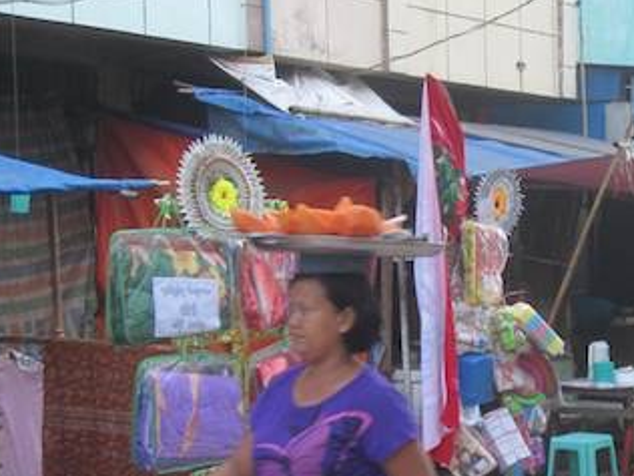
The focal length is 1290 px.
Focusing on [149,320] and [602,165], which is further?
[602,165]

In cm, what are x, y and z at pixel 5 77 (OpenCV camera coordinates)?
(-224, -115, 984)

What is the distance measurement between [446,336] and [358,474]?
256 centimetres

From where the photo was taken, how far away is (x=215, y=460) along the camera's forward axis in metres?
5.39

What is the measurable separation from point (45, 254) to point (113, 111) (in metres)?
1.25

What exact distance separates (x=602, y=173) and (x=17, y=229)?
4477mm

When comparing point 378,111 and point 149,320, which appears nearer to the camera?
point 149,320

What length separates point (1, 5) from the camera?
8698 millimetres

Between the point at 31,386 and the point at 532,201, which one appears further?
the point at 532,201

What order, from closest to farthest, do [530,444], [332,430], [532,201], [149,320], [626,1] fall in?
[332,430] → [149,320] → [530,444] → [532,201] → [626,1]

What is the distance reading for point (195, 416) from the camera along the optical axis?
17.4 feet

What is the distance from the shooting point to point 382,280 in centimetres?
598

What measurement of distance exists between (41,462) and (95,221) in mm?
3964

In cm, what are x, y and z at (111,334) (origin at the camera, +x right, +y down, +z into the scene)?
(-87, 41, 559)

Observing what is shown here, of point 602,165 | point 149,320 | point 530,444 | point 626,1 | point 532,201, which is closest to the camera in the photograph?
point 149,320

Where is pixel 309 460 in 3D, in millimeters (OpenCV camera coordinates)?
(-19, 539, 3119)

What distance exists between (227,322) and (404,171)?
4.38 meters

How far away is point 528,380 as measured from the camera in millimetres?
6567

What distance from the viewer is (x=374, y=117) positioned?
10460 mm

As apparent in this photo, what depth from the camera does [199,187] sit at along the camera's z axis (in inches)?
221

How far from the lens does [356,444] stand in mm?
3125

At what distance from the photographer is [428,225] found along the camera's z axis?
5.74 m

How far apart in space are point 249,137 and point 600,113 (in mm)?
5879
